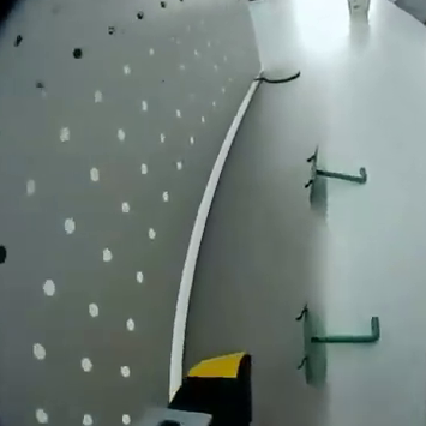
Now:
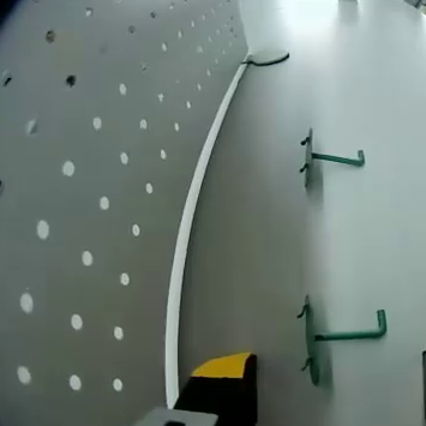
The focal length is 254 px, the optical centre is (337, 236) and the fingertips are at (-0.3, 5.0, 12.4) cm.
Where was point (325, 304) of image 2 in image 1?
[324, 309]
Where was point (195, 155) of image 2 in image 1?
[207, 168]
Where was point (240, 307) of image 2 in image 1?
[244, 310]
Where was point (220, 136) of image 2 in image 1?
[231, 151]
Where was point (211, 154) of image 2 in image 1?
[223, 168]
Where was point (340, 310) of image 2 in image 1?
[337, 314]
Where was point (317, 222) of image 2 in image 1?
[320, 234]
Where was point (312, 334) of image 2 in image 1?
[309, 336]
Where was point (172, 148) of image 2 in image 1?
[187, 161]
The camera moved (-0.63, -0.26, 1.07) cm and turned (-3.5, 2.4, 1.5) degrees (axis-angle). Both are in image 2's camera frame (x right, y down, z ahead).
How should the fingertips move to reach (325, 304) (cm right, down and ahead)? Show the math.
Same point in image 1: (324, 309)
Lens distortion: too large to triangulate
Estimated depth ~ 13.4 cm
Right of the camera = (x - centre x) * depth / focal length = (325 - 337) * 13.4 / 254 = -0.6 cm
Down from the camera = (y - centre y) * depth / focal length = (304 - 236) * 13.4 / 254 = 3.6 cm
From the fingertips = (right, down, depth) - fingertips = (-0.6, 3.6, 13.4) - (-0.3, 5.0, 12.4) = (-0.3, -1.4, 1.0) cm
Between the fingers? maybe
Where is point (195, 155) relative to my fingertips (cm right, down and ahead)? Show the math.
Same point in image 1: (207, 168)
Lens distortion: too large to triangulate
Estimated depth ~ 16.4 cm
Right of the camera ~ -10.8 cm
Down from the camera ~ -6.2 cm
From the fingertips = (right, down, depth) - fingertips = (-10.8, -6.2, 16.4) - (-0.3, 5.0, 12.4) = (-10.5, -11.2, 4.0) cm
Between the fingers? no
